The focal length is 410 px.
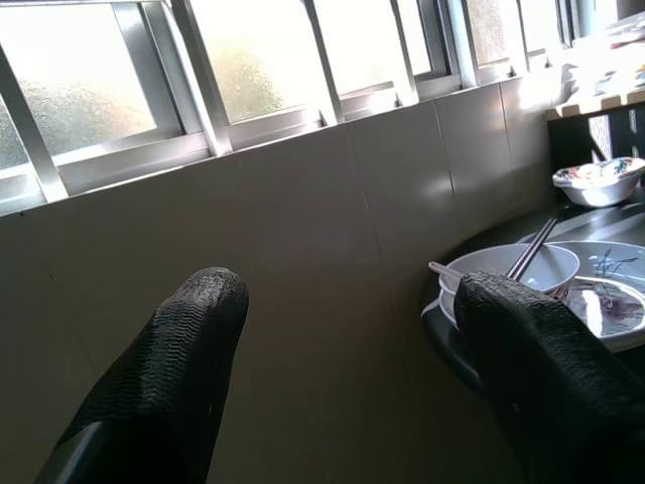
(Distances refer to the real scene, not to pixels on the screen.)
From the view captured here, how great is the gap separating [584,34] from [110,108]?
120.3cm

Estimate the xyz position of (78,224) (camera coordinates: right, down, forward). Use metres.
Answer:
(-0.227, -0.017, 0.378)

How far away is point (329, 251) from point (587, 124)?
62.8 cm

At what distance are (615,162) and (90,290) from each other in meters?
0.826

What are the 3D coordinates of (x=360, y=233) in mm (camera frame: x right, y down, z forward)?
(52, -12, 571)

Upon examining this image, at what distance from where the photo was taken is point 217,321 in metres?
0.080

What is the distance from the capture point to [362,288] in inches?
22.88

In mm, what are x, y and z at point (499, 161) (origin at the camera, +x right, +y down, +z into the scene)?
(333, -152, 770)

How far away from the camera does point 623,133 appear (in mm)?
767

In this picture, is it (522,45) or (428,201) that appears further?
(522,45)

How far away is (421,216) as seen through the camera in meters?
0.643

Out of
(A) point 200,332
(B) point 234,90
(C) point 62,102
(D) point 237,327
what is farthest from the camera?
(B) point 234,90

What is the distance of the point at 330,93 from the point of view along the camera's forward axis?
1.945 ft

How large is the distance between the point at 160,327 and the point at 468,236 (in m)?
0.708

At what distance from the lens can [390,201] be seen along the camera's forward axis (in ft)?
1.972

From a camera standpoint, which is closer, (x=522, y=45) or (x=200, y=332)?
(x=200, y=332)

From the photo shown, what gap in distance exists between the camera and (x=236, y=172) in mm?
463

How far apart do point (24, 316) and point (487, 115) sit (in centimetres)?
73.9

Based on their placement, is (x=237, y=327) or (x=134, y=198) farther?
(x=134, y=198)

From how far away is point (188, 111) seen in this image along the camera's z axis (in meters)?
0.513

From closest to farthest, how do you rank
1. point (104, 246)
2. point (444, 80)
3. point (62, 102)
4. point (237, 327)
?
point (237, 327)
point (104, 246)
point (62, 102)
point (444, 80)

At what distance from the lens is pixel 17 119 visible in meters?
0.399

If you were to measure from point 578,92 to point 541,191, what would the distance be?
227 millimetres
